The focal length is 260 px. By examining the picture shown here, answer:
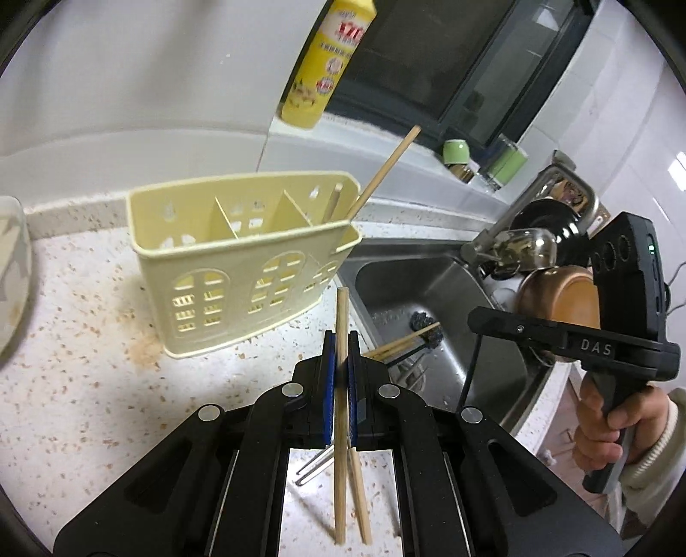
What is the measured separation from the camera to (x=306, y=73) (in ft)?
0.875

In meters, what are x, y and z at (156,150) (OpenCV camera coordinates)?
(-0.209, -0.147, 0.226)

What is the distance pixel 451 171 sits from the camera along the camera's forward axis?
1.841ft

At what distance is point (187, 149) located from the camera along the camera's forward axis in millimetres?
247

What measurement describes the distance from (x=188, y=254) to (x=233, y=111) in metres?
0.214

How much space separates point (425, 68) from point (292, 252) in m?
0.497

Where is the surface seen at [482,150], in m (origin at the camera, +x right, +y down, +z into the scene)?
(0.471, -0.418, 0.694)

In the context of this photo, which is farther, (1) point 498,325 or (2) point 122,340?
(2) point 122,340

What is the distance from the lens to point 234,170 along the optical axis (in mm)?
305

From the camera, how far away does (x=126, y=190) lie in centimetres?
23.9

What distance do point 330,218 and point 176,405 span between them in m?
0.237

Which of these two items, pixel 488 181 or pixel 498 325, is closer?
pixel 498 325

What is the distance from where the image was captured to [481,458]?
0.151 ft

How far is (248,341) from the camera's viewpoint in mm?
251

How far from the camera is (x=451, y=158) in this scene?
0.546 m

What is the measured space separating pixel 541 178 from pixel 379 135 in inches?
14.27

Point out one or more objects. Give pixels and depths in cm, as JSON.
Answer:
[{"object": "wooden chopstick", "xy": [340, 471], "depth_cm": 10.0}, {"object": "cream utensil holder", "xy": [240, 266], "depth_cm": 15.7}]

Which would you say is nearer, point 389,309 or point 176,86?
point 176,86
